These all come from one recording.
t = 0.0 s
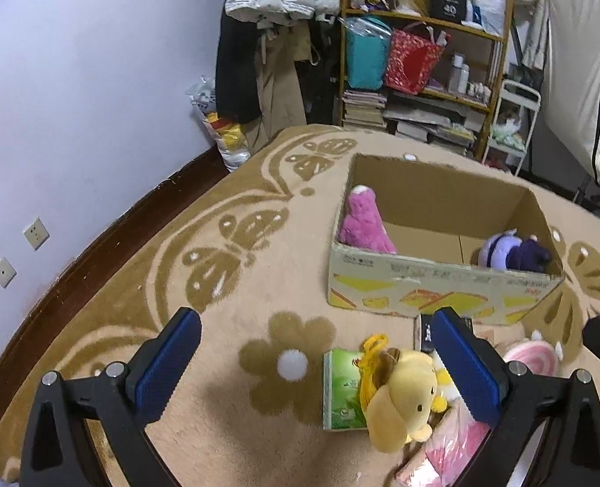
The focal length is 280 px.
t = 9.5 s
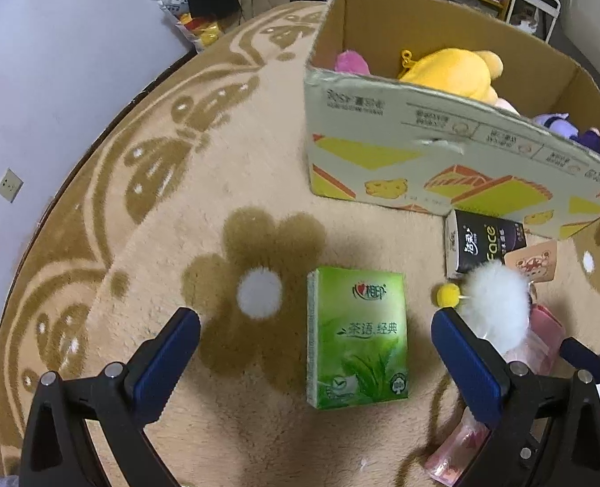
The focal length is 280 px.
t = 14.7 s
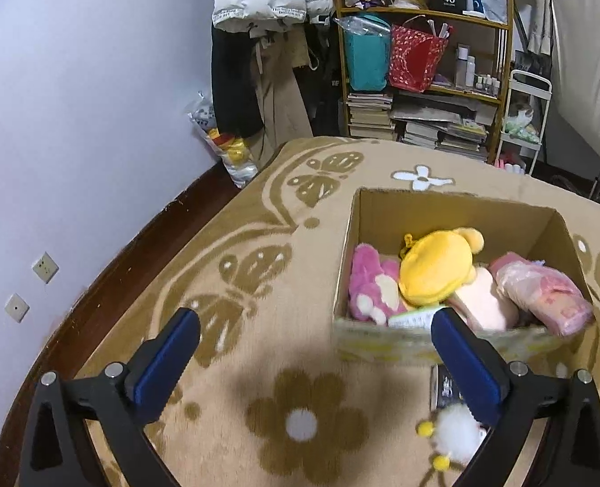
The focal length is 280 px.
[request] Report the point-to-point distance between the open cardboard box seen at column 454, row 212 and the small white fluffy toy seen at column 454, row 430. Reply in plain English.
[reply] In the real scene, the open cardboard box seen at column 454, row 212 and the small white fluffy toy seen at column 454, row 430 are separated by 0.216 meters, point to point.
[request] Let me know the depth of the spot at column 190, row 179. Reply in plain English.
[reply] The spot at column 190, row 179 is at a depth of 1.214 meters.
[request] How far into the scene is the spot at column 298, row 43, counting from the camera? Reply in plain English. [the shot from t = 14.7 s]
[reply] The spot at column 298, row 43 lies at roughly 0.910 meters from the camera.
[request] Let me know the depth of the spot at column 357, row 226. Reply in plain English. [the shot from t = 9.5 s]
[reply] From the look of it, the spot at column 357, row 226 is 0.190 meters from the camera.
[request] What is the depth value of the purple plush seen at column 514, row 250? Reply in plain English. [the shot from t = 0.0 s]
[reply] The range from the camera to the purple plush seen at column 514, row 250 is 0.243 meters.
